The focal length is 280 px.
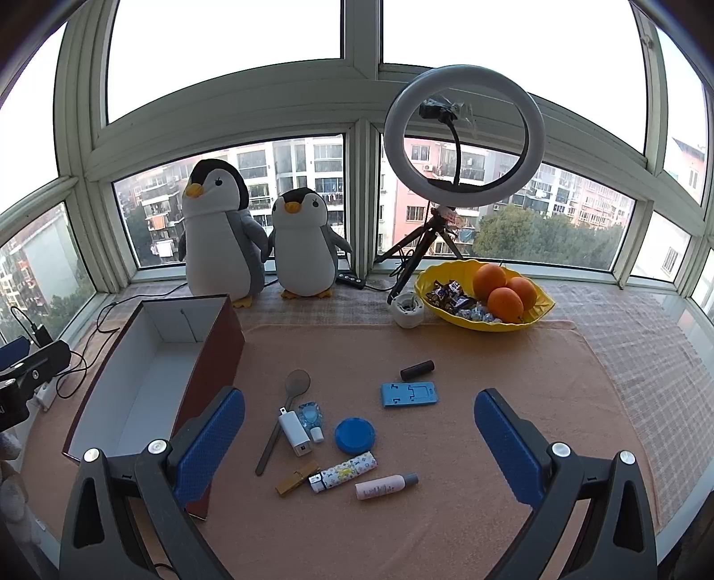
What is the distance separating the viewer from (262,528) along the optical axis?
222 mm

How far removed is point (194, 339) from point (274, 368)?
176mm

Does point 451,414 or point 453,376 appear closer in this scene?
point 451,414

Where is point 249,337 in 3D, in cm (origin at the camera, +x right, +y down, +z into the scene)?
(-19.3, 5.0, 46.1)

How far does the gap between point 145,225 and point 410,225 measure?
701mm

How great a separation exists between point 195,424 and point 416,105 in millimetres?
391

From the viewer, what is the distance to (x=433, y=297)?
0.500 meters

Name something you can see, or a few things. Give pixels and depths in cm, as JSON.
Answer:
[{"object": "black cylinder", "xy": [417, 370], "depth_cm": 39.5}, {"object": "pink tube", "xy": [386, 485], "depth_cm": 25.8}, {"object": "spoon", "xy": [297, 383], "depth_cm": 38.1}, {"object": "wooden clothespin", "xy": [296, 478], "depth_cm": 26.8}, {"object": "tripod", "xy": [425, 247], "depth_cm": 50.4}, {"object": "white tape roll", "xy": [407, 310], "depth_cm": 47.9}]

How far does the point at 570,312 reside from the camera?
52.4 centimetres

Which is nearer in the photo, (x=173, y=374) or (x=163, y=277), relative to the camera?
(x=173, y=374)

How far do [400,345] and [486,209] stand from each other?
1.330 feet

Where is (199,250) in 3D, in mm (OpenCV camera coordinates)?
(-309, -117, 464)

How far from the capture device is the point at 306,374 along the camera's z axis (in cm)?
39.2

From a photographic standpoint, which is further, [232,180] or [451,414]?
[232,180]

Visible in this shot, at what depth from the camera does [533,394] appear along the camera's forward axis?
360 millimetres

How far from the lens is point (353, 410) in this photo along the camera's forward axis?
0.357m

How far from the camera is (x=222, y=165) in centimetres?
42.1

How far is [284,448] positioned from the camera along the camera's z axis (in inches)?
12.18
